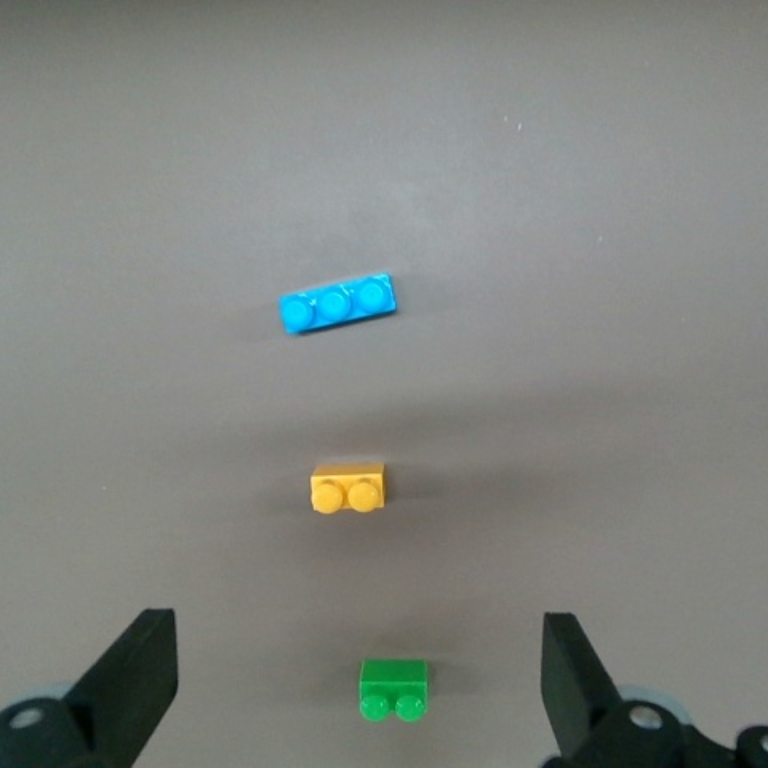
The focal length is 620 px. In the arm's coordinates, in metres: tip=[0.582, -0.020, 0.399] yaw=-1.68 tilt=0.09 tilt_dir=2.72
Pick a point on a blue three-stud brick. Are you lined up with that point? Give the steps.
Blue three-stud brick: pixel (336, 303)
Where the gripper would land: (403, 380)
Offset right in the picture ≈ -0.052 m
Offset up in the picture ≈ 0.073 m
Picture right, in the arm's axes = (cos(yaw), sin(yaw)) = (cos(-1.68), sin(-1.68)) = (-0.109, -0.994)
Picture up, in the arm's axes = (-sin(yaw), cos(yaw)) = (0.994, -0.109)
Move = offset right × picture right + offset up × picture up = -0.052 × (-0.109, -0.994) + 0.073 × (0.994, -0.109) = (0.078, 0.044) m
New position = tip + move = (0.582, -0.020) + (0.078, 0.044) = (0.660, 0.024) m
Distance to move = √(0.078² + 0.044²) = 0.090 m
Lined up (within 0.02 m)? 0.090 ≥ 0.02, so no
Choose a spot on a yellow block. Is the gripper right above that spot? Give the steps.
Yellow block: pixel (346, 485)
Where the gripper would land: (403, 380)
Offset right in the picture ≈ -0.050 m
Offset up in the picture ≈ -0.086 m
Picture right, in the arm's axes = (cos(yaw), sin(yaw)) = (cos(-1.68), sin(-1.68)) = (-0.109, -0.994)
Picture up, in the arm's axes = (-sin(yaw), cos(yaw)) = (0.994, -0.109)
Move = offset right × picture right + offset up × picture up = -0.050 × (-0.109, -0.994) + (-0.086) × (0.994, -0.109) = (-0.080, 0.059) m
New position = tip + move = (0.582, -0.020) + (-0.080, 0.059) = (0.502, 0.039) m
Distance to move = √((-0.080)² + 0.059²) = 0.099 m
Lined up (within 0.02 m)? 0.099 ≥ 0.02, so no
